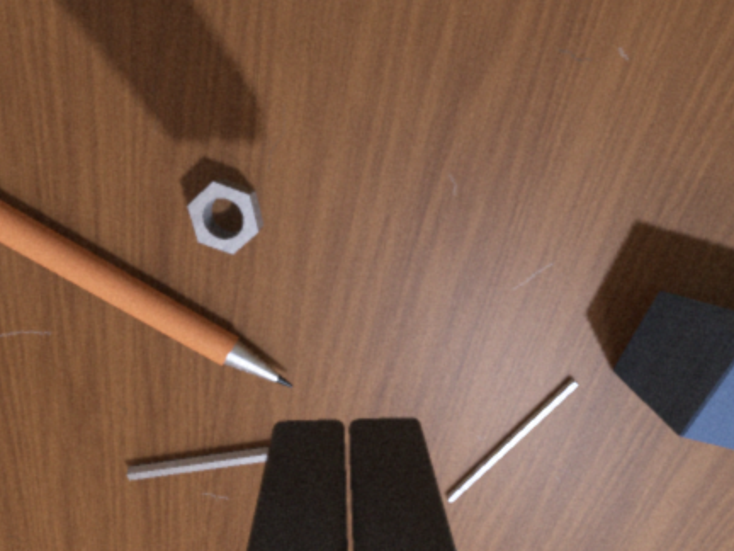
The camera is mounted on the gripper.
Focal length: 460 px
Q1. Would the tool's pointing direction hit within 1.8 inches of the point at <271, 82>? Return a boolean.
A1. false

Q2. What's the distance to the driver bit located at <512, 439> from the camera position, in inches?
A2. roughly 7.1 inches

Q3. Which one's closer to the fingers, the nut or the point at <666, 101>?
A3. the nut

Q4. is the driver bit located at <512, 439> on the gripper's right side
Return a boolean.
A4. true

